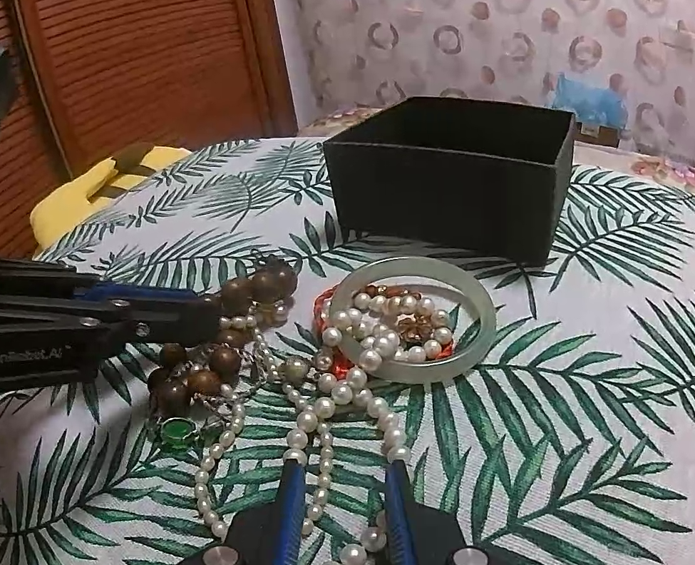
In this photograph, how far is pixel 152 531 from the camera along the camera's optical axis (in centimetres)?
12.4

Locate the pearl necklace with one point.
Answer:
(326, 450)

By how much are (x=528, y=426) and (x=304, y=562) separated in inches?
3.52

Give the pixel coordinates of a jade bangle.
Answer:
[419, 324]

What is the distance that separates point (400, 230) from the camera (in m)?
0.252

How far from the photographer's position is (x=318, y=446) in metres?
0.147

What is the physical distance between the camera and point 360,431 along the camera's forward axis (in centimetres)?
15.0

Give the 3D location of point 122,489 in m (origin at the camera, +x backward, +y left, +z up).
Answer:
(-0.139, 0.088, -0.076)

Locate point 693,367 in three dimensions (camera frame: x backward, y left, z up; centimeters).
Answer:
(-14.7, -15.2, -2.8)

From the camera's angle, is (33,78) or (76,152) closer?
(33,78)

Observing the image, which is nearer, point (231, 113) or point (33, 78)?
point (33, 78)

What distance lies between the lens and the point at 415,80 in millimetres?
2023

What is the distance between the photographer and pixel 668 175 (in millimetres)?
994

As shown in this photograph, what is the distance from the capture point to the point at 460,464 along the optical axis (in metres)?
0.133

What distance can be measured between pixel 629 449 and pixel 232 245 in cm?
24.9

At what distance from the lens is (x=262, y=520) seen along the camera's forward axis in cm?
8.4

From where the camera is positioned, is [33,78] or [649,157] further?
[649,157]

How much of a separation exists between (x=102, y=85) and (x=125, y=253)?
0.795 m

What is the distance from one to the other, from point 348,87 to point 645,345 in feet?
7.566

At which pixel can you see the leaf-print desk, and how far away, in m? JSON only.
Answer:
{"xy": [668, 399], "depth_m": 0.137}
